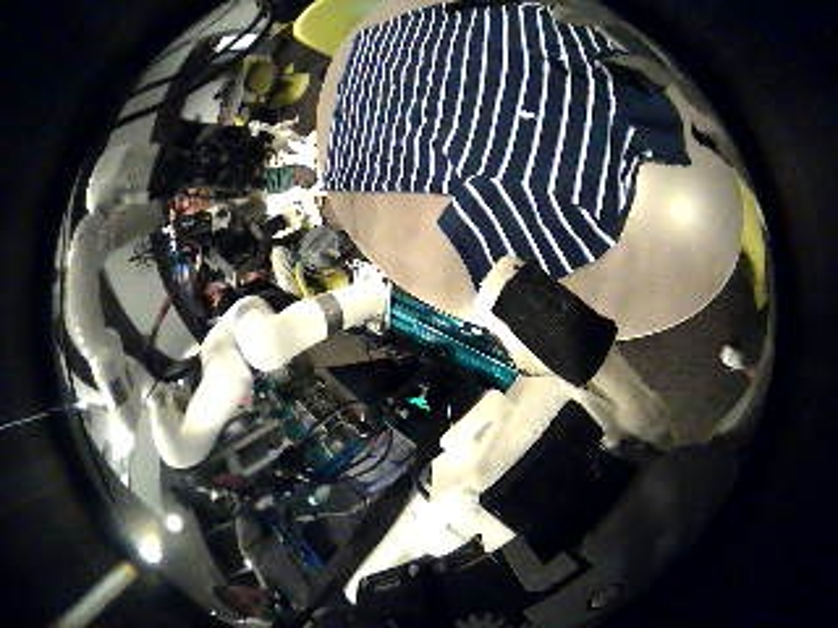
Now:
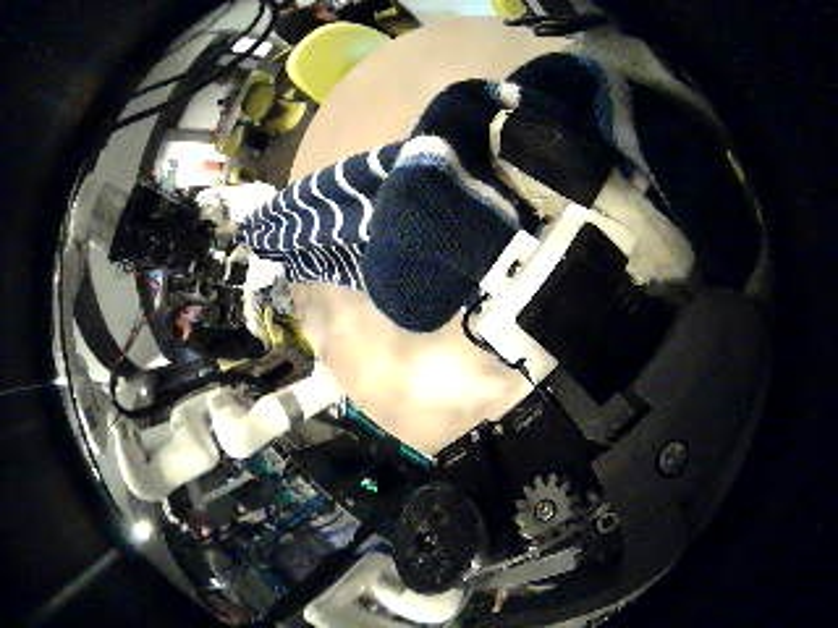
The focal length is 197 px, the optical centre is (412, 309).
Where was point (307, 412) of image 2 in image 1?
[348, 319]
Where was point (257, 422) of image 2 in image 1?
[290, 318]
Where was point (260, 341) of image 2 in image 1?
[291, 296]
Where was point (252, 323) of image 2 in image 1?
[283, 280]
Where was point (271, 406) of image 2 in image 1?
[306, 305]
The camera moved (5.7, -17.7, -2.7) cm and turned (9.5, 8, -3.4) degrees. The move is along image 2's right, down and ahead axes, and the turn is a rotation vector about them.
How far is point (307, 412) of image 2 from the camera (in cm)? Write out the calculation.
In image 1: (348, 319)
Lens distortion: too large to triangulate
Depth by eye ≈ 40.4 cm
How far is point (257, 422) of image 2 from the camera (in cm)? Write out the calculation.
In image 1: (290, 318)
Lens distortion: too large to triangulate
Depth by eye ≈ 30.5 cm
